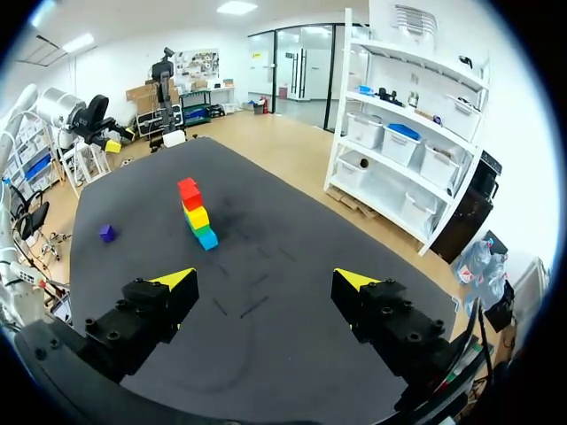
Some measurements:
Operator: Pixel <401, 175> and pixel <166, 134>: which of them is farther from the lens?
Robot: Pixel <166, 134>
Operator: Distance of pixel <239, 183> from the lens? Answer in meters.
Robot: 0.54 meters
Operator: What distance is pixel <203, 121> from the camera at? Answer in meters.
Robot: 3.66 meters
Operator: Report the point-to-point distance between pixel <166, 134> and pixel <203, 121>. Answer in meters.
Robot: 1.61 meters
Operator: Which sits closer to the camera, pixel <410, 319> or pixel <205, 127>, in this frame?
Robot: Pixel <410, 319>
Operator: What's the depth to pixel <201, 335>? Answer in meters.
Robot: 0.23 meters
